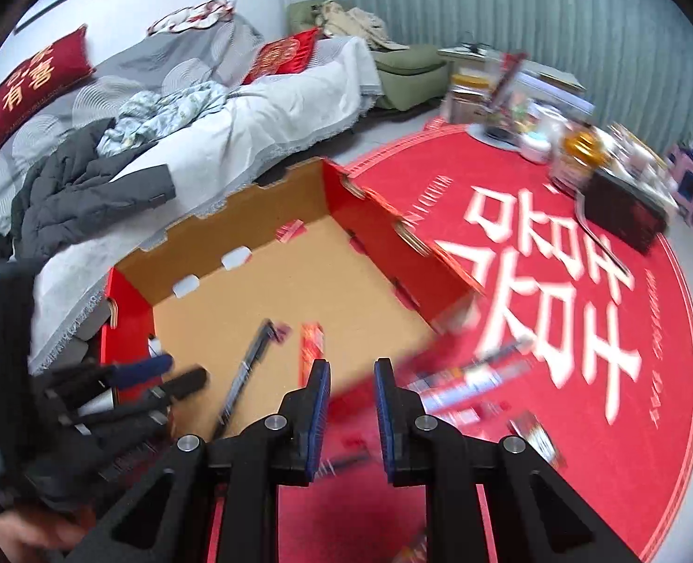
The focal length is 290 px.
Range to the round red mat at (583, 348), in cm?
21.7 centimeters.
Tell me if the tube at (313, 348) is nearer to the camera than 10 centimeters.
No.
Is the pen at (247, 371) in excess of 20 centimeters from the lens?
Yes.
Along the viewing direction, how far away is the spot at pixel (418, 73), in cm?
147.6 centimeters.
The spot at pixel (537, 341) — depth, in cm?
23.3 centimeters.
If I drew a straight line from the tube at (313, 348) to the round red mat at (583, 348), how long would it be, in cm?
27.7 centimeters.
